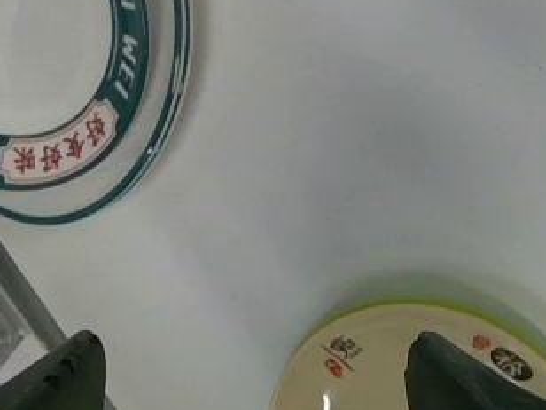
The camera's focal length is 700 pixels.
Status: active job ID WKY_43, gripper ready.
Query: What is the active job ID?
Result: WKY_43
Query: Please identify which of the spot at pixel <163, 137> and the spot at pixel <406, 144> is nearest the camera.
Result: The spot at pixel <406, 144>
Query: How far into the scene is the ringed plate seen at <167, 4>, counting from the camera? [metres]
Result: 0.339 m
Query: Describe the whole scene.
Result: A white surface fills most of the view, with a green-banded plate bearing red Chinese characters at the top left and a cream plate with a yellow-green rim at the bottom right. Two dark gripper fingers reach in from the bottom edge. A grey strip and part of a clear object show at the lower left.
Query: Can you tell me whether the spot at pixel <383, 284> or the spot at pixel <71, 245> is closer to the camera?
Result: The spot at pixel <383, 284>
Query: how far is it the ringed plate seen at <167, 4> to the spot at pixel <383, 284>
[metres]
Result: 0.168 m
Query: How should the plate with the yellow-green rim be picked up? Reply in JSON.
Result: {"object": "cream plate with yellow-green rim", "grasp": "pinch the rim with one finger above and one below or on either side of the edge", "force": "gentle but firm", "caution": "keep it level and avoid knocking it against the surface"}
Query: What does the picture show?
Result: Two round plates with printed designs, both partly out of frame, sit on a white surface with dark gripper fingers at the bottom edge.
